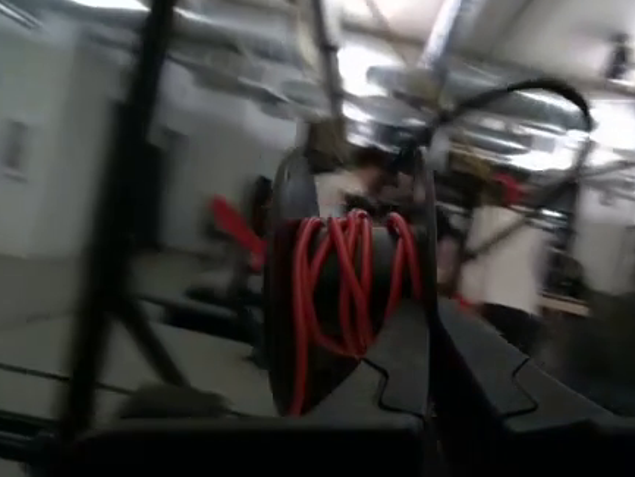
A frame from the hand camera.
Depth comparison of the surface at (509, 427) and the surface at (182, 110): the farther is the surface at (182, 110).
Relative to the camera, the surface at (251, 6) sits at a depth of 4.00 m.
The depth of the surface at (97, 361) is 0.62 m.
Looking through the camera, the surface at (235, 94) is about 4.71 m away.
